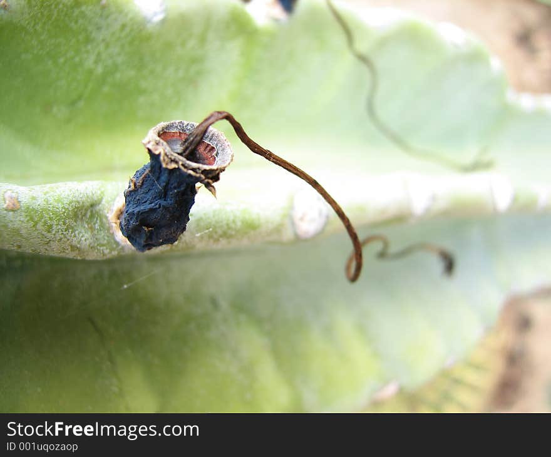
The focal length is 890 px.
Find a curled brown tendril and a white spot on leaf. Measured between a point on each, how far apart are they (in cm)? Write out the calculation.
Curled brown tendril: at (312, 182), depth ≈ 13.6 cm
White spot on leaf: at (308, 213), depth ≈ 16.7 cm
Difference across the image ≈ 0.4 cm
Depth difference = 16.7 - 13.6 = 3.1 cm
Distance = √(difference across the image² + depth difference²) = √(0.4² + 3.1²) = 3.1 cm
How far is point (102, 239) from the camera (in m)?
0.15
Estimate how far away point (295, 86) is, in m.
0.19
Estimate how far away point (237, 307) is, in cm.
18.3
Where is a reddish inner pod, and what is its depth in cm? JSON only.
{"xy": [197, 154], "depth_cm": 12.7}
